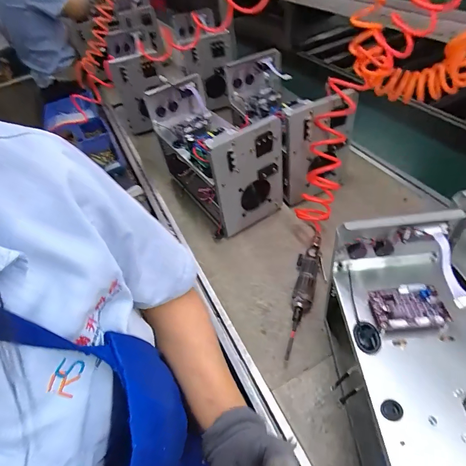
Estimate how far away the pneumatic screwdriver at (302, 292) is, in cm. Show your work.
Opposite edges: (319, 236), (286, 363)
True size across the line of sight ~ 28.5 cm
Size in the image = sqrt((319 - 286)**2 + (363 - 236)**2) = 131 px
Focal length ~ 320 px
Distance from the camera = focal length * true size / size in the image = 320 * 28.5 / 131 = 69.6 cm
